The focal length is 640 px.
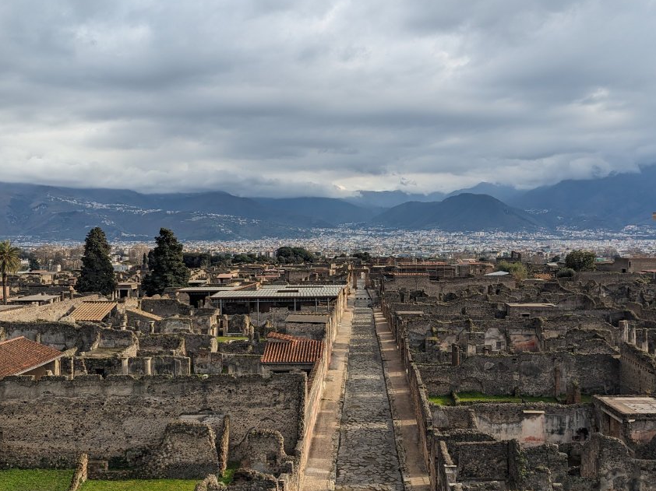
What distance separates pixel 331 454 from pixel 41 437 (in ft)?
31.0

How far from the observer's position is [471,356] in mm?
29592

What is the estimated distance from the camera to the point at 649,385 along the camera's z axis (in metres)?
24.9

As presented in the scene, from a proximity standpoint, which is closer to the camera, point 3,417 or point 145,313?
point 3,417

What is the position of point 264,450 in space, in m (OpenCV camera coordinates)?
(-1.97, 6.42, 20.00)

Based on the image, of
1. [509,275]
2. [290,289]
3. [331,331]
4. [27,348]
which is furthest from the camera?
[509,275]

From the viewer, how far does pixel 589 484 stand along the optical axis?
17.1 m

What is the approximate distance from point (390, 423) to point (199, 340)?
1545 cm

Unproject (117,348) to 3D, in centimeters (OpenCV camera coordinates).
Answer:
(-1040, 514, 3212)

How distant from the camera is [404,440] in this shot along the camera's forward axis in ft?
73.6

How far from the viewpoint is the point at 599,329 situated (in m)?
36.5

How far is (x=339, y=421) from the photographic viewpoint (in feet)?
81.6

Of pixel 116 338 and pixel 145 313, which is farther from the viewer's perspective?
pixel 145 313

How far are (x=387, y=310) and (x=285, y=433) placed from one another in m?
35.8

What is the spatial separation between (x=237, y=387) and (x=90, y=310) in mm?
28079

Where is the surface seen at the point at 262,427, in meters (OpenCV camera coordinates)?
(-2.16, 6.10, 21.45)

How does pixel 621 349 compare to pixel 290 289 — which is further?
pixel 290 289

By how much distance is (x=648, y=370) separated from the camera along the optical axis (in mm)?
25047

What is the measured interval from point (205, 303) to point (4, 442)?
34781 millimetres

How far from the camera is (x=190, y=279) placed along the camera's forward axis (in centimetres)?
8027

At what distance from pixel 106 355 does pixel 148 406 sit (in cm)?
928

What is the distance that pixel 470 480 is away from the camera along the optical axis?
653 inches

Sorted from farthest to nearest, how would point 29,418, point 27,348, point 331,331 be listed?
1. point 331,331
2. point 27,348
3. point 29,418
